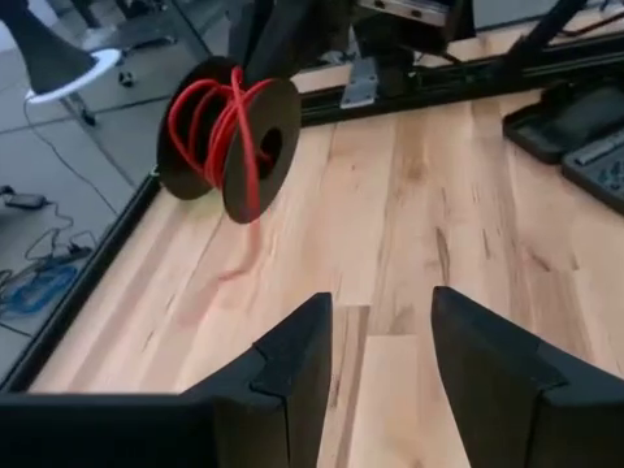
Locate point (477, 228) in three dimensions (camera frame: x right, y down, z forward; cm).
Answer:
(16.3, -0.6, 40.3)

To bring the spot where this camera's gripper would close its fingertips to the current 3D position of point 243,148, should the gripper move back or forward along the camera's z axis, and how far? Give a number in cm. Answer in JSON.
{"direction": "forward", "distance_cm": 6.8}

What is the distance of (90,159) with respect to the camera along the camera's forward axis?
8.966 ft

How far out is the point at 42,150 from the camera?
3.12 m

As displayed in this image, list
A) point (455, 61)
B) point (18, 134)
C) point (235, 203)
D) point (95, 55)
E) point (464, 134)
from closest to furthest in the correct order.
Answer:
point (235, 203)
point (464, 134)
point (455, 61)
point (95, 55)
point (18, 134)

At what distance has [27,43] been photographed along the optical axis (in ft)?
5.38

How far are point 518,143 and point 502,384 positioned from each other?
1.515ft

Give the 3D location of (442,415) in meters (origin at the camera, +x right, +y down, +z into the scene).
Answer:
(0.095, 0.131, 0.296)

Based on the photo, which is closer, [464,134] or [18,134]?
[464,134]

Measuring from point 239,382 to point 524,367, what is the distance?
44 mm

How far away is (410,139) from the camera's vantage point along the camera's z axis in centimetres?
54.4

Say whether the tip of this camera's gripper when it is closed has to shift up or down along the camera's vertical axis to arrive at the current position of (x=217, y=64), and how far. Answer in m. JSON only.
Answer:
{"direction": "up", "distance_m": 0.093}

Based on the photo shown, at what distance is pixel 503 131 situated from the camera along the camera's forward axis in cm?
47.6

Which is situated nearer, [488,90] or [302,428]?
[302,428]

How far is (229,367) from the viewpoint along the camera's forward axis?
0.218 feet

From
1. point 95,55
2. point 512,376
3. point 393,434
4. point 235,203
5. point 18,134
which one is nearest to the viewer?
point 512,376

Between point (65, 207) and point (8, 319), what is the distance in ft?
2.45

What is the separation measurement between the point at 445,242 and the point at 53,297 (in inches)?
74.74

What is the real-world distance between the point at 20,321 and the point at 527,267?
2038 mm

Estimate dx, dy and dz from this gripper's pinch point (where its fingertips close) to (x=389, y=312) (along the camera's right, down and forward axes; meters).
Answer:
(0.050, 0.050, 0.264)

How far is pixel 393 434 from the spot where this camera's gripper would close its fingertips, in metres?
0.23

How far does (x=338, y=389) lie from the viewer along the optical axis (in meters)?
0.34

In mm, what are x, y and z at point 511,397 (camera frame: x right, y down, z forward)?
(32, 26, 64)

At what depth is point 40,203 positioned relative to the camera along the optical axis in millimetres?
2521

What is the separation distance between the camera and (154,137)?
8.565 feet

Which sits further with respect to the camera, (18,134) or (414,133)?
(18,134)

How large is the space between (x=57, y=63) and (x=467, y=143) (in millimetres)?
1748
